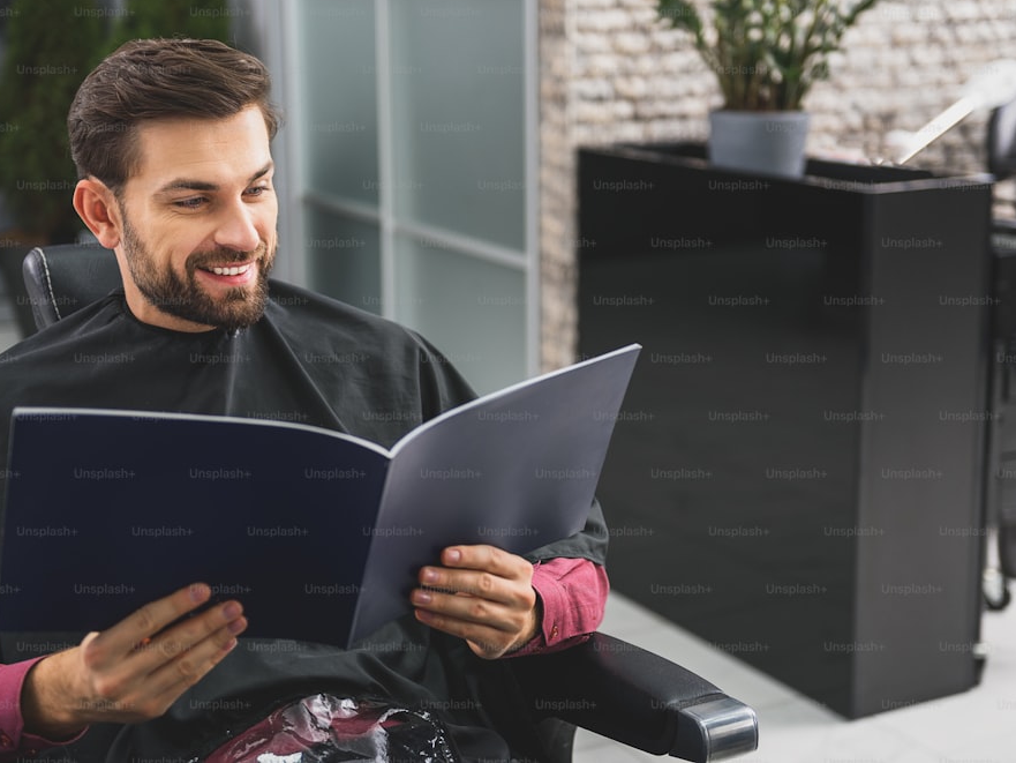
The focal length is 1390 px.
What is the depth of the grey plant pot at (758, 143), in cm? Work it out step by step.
Opposite edges: (708, 143), (807, 143)
True size ~ 21.9 cm
Size in pixels = 807 - 708 = 99 px
Depth = focal length * true size / size in pixels = 1390 * 21.9 / 99 = 307.5 cm
